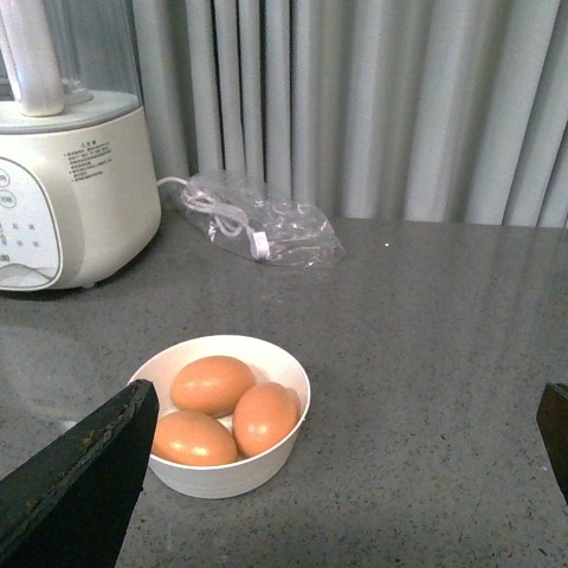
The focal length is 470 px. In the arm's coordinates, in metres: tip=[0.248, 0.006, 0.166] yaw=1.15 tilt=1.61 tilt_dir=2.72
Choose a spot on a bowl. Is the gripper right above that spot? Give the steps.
Bowl: at (231, 479)
Going straight down, the gripper lands: below the image
Offset right in the image ≈ -0.049 m
Offset up in the image ≈ 0.105 m
Image right, in the arm's axes = (cos(yaw), sin(yaw)) = (cos(1.15), sin(1.15)) = (0.408, 0.913)
Image up, in the arm's axes = (-sin(yaw), cos(yaw)) = (-0.913, 0.408)
Move = offset right × image right + offset up × image up = -0.049 × (0.408, 0.913) + 0.105 × (-0.913, 0.408) = (-0.116, -0.002) m
Goal = tip + move = (0.248, 0.006) + (-0.116, -0.002) = (0.132, 0.004) m
Length of the move = √((-0.116)² + (-0.002)²) = 0.116 m
Lined up (within 0.02 m)? 0.116 ≥ 0.02, so no
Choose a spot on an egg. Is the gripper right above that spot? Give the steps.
Egg: at (210, 385)
Going straight down, the gripper lands: below the image
Offset right in the image ≈ -0.071 m
Offset up in the image ≈ 0.171 m
Image right, in the arm's axes = (cos(yaw), sin(yaw)) = (cos(1.15), sin(1.15)) = (0.408, 0.913)
Image up, in the arm's axes = (-sin(yaw), cos(yaw)) = (-0.913, 0.408)
Move = offset right × image right + offset up × image up = -0.071 × (0.408, 0.913) + 0.171 × (-0.913, 0.408) = (-0.185, 0.005) m
Goal = tip + move = (0.248, 0.006) + (-0.185, 0.005) = (0.063, 0.011) m
Length of the move = √((-0.185)² + 0.005²) = 0.185 m
Lined up (within 0.02 m)? 0.185 ≥ 0.02, so no
